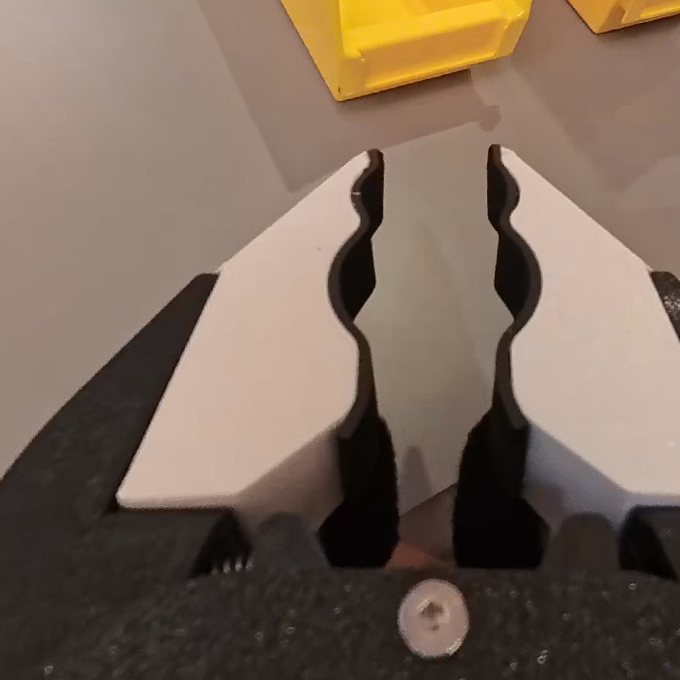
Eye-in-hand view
<question>How far off is the surface at (614, 42) from whoever took this picture? In inches, please. Roughly is fine. Number only.</question>
<answer>12</answer>
<question>I'm checking: the surface at (566, 604) further than 4 inches from the camera? (yes/no)</question>
<answer>No</answer>
<question>Please report the distance between the lens and the surface at (321, 261). In inches, please. Roughly is fine. Number only.</question>
<answer>4</answer>
<question>Can you tell how far the surface at (115, 101) is from the camera? In inches, please. Roughly is fine. Number only.</question>
<answer>11</answer>
<question>Distance of the surface at (327, 213) from the lens? In inches, please. Roughly is fine. Number only.</question>
<answer>4</answer>
<question>Would you say the surface at (587, 206) sits under 8 inches away from the camera? (yes/no)</question>
<answer>No</answer>
<question>In this picture, how far from the camera is the surface at (156, 76)? In inches, please. Roughly is fine. Number only.</question>
<answer>11</answer>
